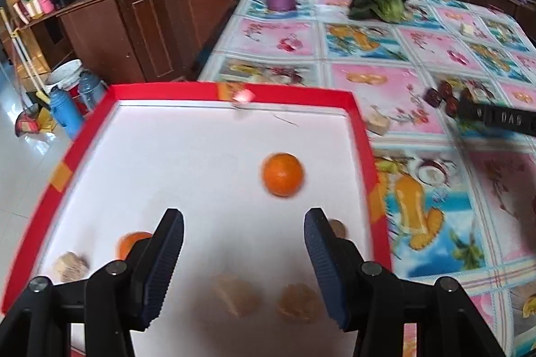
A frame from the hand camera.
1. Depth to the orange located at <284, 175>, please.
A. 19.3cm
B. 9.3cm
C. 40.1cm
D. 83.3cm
A
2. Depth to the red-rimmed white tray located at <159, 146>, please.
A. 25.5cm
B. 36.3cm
A
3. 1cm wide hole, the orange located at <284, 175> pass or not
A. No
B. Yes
A
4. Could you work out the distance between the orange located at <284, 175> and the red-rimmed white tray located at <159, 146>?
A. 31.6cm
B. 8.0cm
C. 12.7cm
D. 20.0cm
C
